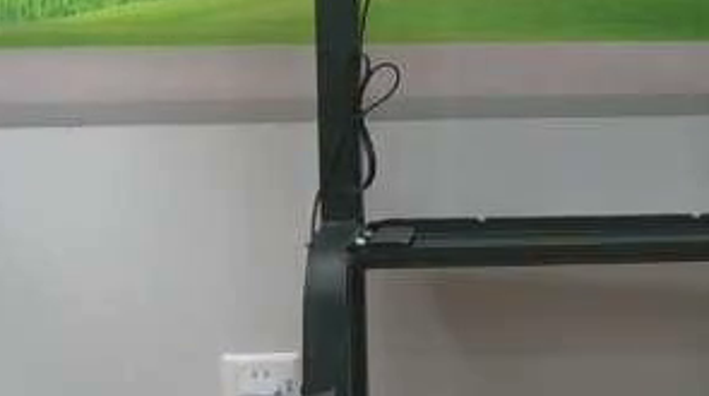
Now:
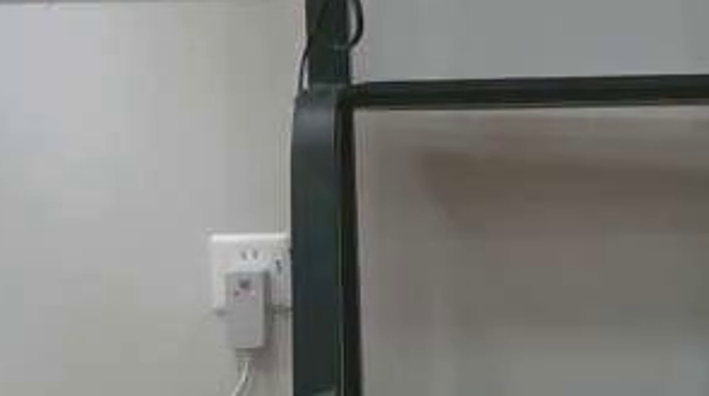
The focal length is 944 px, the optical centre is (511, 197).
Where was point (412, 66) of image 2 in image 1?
[423, 188]
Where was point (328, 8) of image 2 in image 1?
[341, 153]
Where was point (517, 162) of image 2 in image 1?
[526, 282]
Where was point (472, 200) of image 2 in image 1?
[481, 319]
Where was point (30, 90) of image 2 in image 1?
[47, 212]
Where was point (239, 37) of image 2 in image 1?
[253, 160]
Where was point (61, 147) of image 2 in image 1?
[77, 268]
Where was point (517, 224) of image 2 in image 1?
[526, 343]
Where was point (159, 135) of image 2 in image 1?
[174, 256]
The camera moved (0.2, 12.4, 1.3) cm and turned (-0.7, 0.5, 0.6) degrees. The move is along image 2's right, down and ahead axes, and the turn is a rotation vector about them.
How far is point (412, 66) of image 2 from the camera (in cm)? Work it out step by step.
Same point in image 1: (423, 188)
Lens distortion: small
Corrected for the turn = (423, 188) rotated by (0.7, -0.5, -0.6) degrees = (415, 177)
Parallax in y = 177 − 66 = 111 px
Pixels from centre = 177 − 197 = -20 px
Depth = (focal length × move down − pixels from centre × move ahead) ÷ parallax = (944 × 12.4 − (-20) × 1.3) ÷ 111 = (11705.6 − (-26)) ÷ 111 = 11731.6 ÷ 111 = 105.7 cm
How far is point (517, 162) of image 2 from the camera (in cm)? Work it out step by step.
Same point in image 1: (526, 282)
Lens distortion: small
Corrected for the turn = (526, 282) rotated by (0.7, -0.5, -0.6) degrees = (519, 270)
Parallax in y = 270 − 162 = 108 px
Pixels from centre = 270 − 197 = 73 px
Depth = (focal length × move down − pixels from centre × move ahead) ÷ parallax = (944 × 12.4 − 73 × 1.3) ÷ 108 = (11705.6 − 94.9) ÷ 108 = 11610.7 ÷ 108 = 107.5 cm
